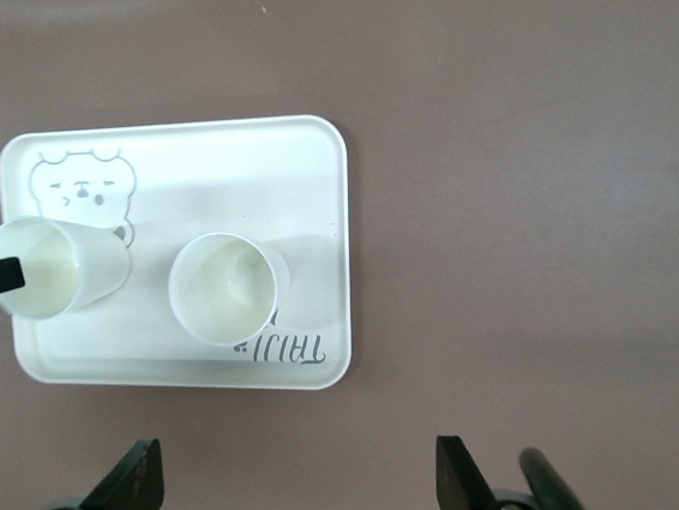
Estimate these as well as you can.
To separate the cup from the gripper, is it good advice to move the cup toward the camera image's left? Yes.
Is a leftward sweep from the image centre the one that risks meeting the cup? Yes.
